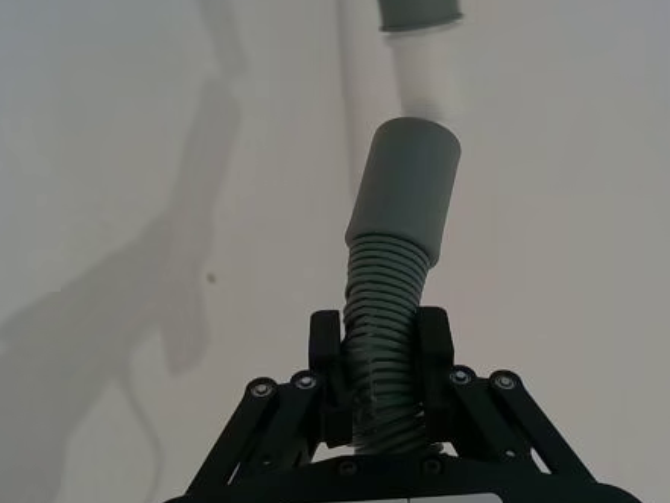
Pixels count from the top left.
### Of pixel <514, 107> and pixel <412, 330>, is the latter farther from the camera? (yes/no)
no

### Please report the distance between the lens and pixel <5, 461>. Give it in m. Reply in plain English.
0.219m.

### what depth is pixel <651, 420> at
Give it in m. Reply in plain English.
It's roughly 0.375m from the lens.

